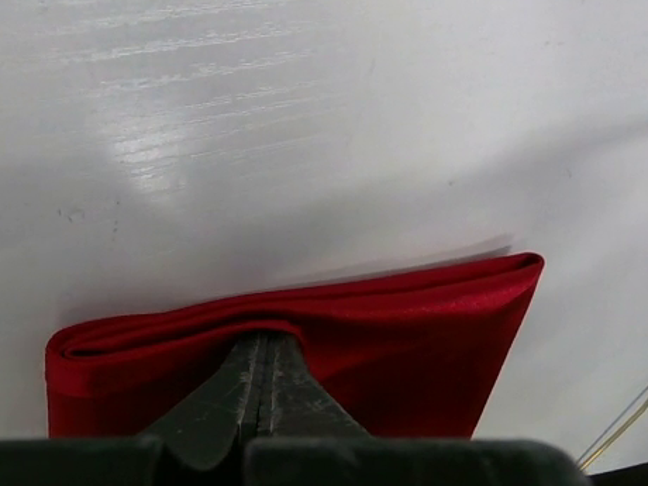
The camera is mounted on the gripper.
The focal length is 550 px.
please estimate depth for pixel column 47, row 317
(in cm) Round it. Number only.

11

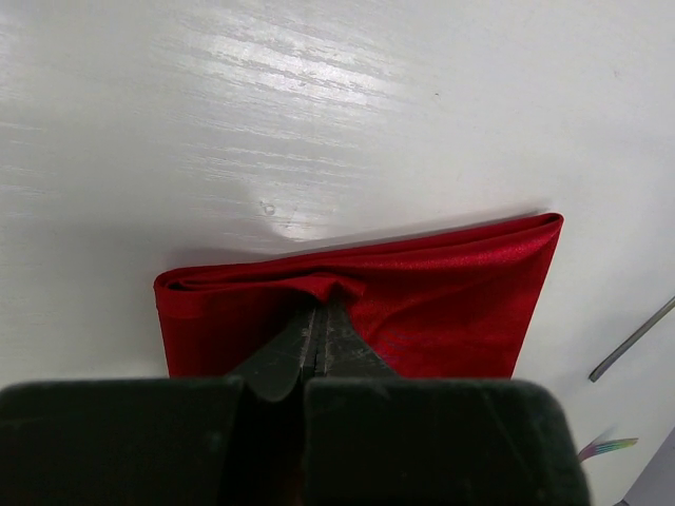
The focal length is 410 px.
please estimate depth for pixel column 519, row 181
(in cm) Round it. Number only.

18

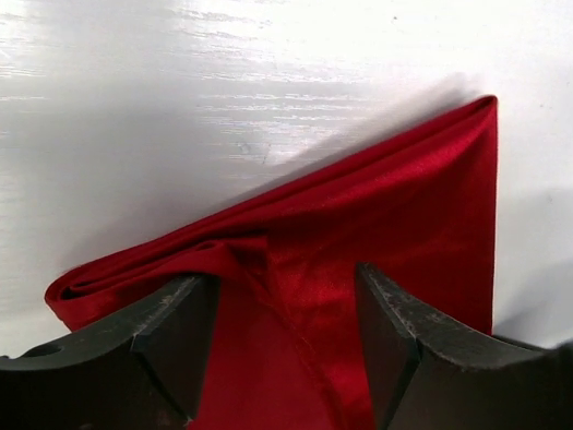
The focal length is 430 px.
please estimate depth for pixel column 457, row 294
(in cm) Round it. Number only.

22

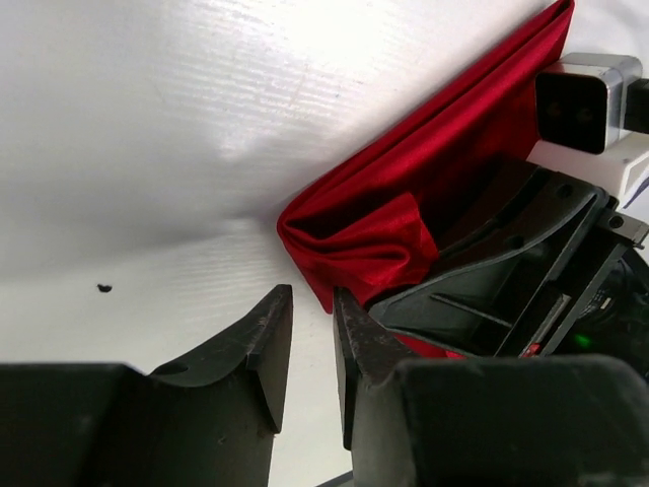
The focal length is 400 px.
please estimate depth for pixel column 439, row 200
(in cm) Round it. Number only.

22

